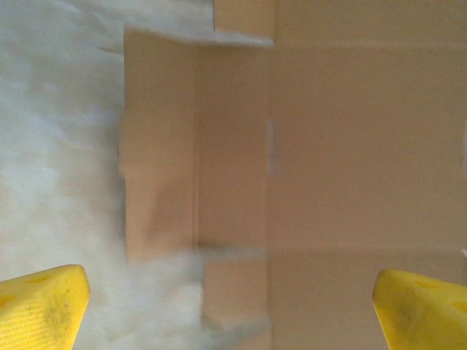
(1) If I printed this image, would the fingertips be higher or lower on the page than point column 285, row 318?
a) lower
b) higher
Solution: b) higher
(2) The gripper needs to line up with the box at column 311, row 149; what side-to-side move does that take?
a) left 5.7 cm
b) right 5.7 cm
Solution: b) right 5.7 cm
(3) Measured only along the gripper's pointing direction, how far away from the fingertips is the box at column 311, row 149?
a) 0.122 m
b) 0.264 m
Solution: a) 0.122 m
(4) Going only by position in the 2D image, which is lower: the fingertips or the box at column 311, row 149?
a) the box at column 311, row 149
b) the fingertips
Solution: b) the fingertips
